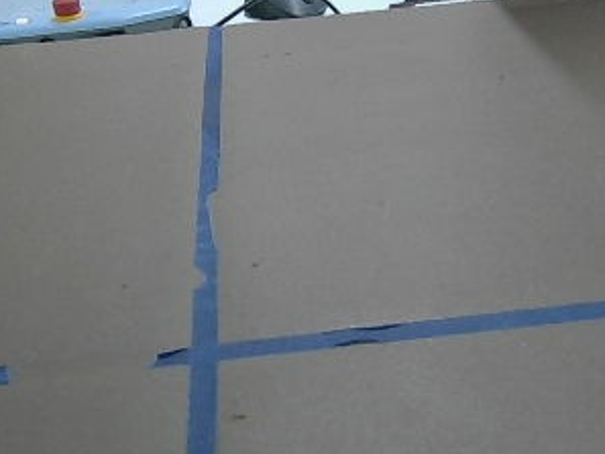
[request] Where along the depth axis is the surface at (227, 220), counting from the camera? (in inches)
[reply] 17.1
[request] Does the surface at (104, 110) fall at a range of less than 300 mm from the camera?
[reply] no
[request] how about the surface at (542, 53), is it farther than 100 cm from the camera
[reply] no
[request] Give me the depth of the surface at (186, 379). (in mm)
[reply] 335
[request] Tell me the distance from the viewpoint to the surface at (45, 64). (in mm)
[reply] 650
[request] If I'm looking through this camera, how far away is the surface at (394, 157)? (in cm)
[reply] 48.0
